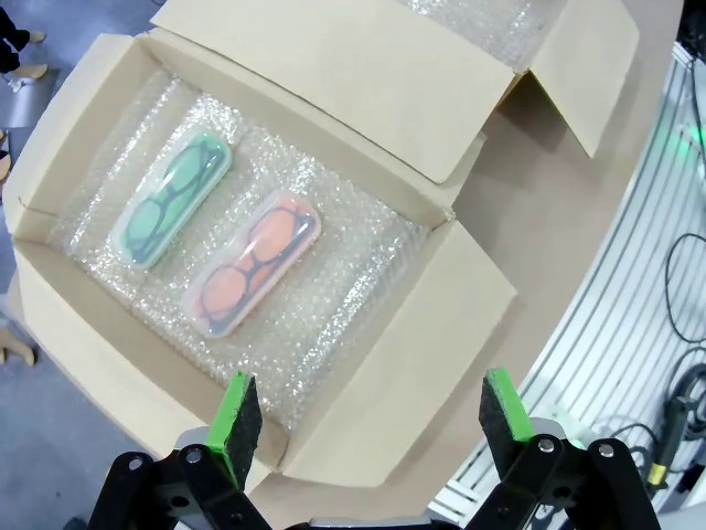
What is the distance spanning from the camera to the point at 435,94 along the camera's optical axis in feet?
1.059

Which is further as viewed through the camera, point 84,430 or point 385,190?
point 84,430

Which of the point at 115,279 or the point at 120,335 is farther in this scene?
the point at 115,279

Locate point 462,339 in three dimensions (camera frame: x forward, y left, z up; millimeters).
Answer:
(322, -92, -57)

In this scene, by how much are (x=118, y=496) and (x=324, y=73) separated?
33.6cm

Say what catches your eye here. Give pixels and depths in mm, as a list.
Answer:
- pink case (255, 264): 402 mm
- mint green case (172, 198): 380 mm

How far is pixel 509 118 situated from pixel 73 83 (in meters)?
0.477

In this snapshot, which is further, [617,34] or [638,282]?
[638,282]

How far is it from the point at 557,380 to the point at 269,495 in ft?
1.421

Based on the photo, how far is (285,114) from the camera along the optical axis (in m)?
0.339

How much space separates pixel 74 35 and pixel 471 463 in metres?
2.287

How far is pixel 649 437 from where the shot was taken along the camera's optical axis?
21.20 inches

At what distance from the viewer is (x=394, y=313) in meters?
0.295

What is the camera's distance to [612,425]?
21.00 inches

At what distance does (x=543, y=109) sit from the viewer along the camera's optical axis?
0.412 meters

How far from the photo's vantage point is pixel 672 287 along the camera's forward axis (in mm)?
549

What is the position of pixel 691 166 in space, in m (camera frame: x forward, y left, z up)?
(0.560, -0.663, 0.205)

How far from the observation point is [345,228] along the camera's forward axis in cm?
40.5
